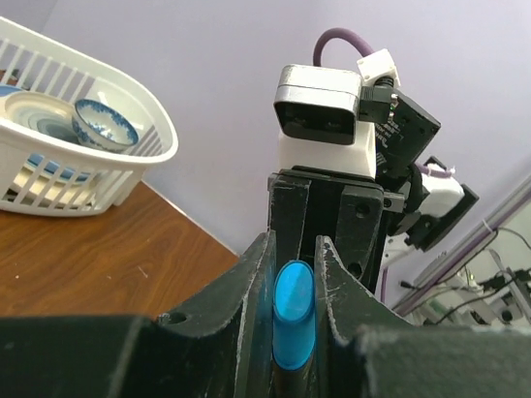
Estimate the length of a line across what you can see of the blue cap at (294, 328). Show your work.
True span ≈ 4.1 cm
Opposite edges: (294, 260), (294, 369)
Span in the image = 369 - 260 = 109 px
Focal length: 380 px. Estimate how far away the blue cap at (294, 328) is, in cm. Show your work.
Distance from the camera = focal length · true span / span in the image = 380 · 4.1 / 109 = 14.3 cm
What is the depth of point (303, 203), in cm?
20.4
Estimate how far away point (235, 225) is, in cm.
91.6
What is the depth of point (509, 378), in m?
0.030
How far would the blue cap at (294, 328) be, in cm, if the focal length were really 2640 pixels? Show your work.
Distance from the camera = focal length · true span / span in the image = 2640 · 4.1 / 109 = 99.3 cm
